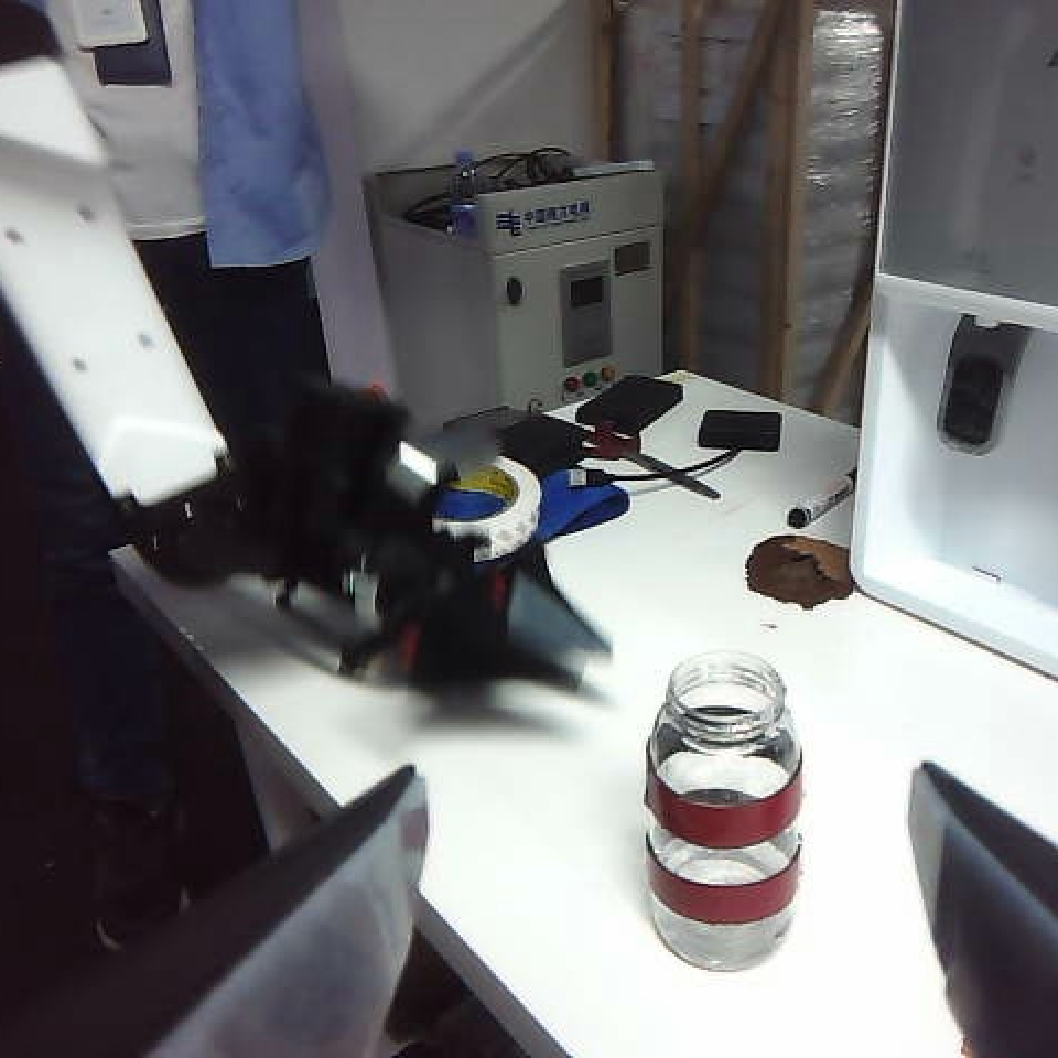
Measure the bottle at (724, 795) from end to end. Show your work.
Real size ≈ 13.4 cm
Edge pixels: (724, 653), (724, 968)
Size in pixels = 968 - 653 = 315 px
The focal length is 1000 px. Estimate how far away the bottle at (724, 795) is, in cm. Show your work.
Depth = focal length · real size / size in pixels = 1000 · 13.4 / 315 = 42.5 cm
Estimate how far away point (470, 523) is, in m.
0.72
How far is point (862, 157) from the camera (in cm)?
234.0
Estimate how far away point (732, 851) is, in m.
0.39
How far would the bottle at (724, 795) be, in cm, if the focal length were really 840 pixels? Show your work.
Depth = focal length · real size / size in pixels = 840 · 13.4 / 315 = 35.7 cm
